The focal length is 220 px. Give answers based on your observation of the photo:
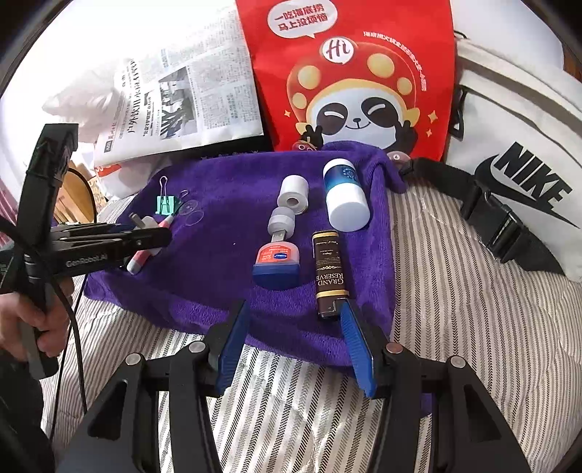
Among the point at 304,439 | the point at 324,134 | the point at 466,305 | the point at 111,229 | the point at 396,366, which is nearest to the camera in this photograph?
the point at 396,366

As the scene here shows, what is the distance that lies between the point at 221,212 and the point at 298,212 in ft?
0.306

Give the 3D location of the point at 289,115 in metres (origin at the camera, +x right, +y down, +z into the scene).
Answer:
(-0.007, -0.157, 0.236)

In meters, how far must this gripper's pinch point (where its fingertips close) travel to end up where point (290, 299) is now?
0.037

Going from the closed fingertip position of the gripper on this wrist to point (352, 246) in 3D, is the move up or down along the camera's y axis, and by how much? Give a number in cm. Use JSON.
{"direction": "up", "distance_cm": 3.7}

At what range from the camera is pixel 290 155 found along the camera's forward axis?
0.814 ft

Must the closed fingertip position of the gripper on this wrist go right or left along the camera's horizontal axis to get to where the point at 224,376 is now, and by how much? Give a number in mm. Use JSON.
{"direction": "left", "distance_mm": 27}

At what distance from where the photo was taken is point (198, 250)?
0.217 meters

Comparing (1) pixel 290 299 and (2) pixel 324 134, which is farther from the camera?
(2) pixel 324 134

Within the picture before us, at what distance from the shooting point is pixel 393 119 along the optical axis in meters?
0.204

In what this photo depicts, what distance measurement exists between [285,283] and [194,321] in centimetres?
7.2

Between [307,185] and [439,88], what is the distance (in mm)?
189

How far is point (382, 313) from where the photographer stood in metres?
0.115

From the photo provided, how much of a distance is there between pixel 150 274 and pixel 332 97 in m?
0.278

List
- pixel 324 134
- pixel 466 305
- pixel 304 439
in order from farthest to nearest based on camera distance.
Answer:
pixel 324 134 > pixel 466 305 > pixel 304 439

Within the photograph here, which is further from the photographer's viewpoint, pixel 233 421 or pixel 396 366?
pixel 233 421

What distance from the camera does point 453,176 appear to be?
204mm

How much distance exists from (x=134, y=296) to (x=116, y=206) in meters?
0.343

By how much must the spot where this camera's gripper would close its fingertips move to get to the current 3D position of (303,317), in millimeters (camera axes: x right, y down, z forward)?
(5, 13, 26)

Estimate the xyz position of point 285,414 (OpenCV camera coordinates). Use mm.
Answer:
(-6, 108, 115)

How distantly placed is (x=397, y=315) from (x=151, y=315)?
20.1cm

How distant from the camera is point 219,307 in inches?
6.73

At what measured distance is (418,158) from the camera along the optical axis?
0.223m

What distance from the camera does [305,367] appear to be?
0.440 ft

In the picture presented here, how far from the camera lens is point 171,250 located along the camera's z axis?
22.6 centimetres

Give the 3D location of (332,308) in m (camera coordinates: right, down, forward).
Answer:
(0.025, 0.041, 0.145)

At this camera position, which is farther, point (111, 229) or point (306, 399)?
point (111, 229)
